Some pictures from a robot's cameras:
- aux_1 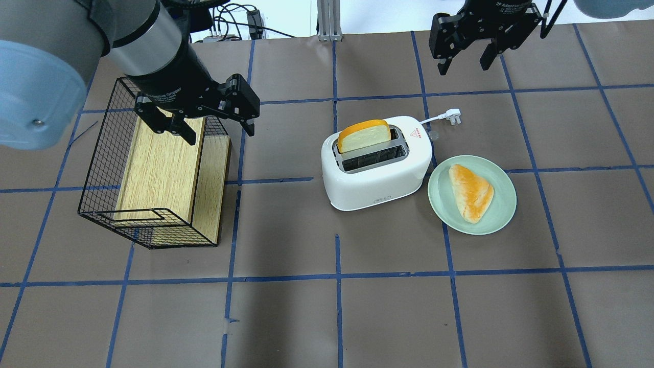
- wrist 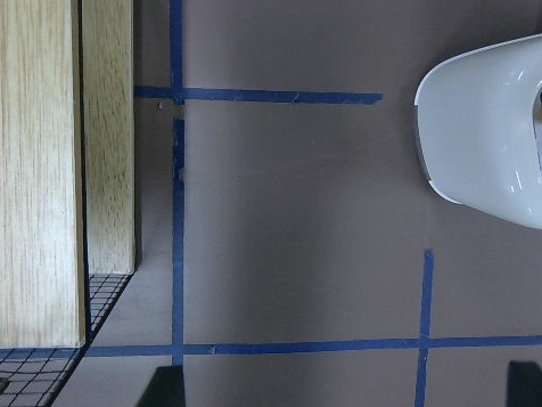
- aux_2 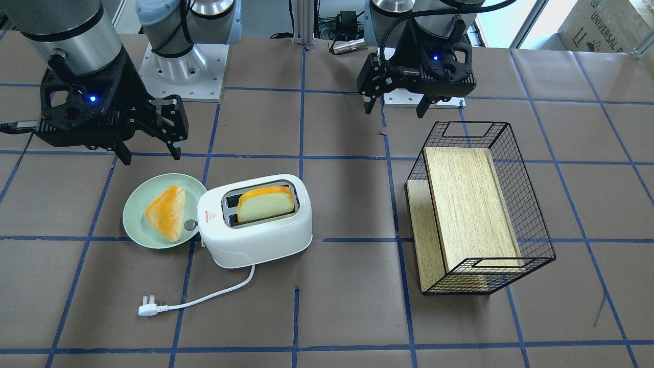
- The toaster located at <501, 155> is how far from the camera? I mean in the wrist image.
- 332 millimeters, roughly.
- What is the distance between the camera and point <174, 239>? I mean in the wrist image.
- 484 millimeters, roughly.
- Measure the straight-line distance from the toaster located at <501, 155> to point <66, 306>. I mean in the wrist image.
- It's about 280 millimeters.
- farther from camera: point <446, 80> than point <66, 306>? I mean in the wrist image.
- Yes
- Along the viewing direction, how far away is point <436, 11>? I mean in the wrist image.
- Somewhere near 464 millimeters.
